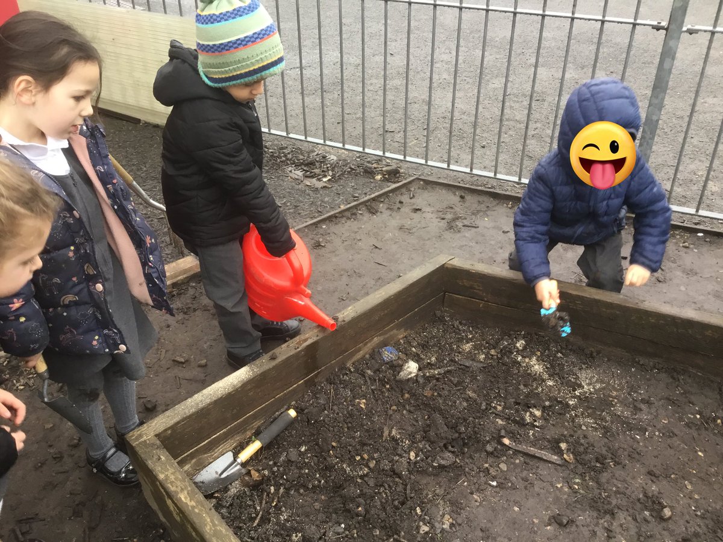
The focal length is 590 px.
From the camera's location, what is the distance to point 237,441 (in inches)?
79.3

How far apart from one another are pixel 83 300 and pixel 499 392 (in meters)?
1.48

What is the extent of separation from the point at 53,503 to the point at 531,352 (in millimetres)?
1870

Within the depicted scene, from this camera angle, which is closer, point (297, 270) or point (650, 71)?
point (297, 270)

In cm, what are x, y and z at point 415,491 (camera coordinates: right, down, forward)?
(17, 71, 190)

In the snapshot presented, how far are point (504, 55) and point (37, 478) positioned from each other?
6.85m

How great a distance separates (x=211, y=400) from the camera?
1823mm

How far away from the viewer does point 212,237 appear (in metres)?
2.28

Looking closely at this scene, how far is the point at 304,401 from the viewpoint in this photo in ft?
7.11

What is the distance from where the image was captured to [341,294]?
10.5 ft

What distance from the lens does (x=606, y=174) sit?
1910 millimetres

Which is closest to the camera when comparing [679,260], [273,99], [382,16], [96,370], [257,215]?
[96,370]

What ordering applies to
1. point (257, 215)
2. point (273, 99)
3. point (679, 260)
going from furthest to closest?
point (273, 99), point (679, 260), point (257, 215)

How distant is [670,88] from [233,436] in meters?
6.11

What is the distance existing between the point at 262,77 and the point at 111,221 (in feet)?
2.34

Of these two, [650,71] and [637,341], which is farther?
[650,71]

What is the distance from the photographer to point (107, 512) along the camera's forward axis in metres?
2.04

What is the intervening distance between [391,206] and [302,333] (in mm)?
2187

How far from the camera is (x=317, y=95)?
617 cm

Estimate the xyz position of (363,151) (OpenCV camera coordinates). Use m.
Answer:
(0.01, -0.98, 4.85)

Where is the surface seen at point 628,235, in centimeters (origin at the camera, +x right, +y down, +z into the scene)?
(168, -22, 371)

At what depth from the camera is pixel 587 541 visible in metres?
1.76
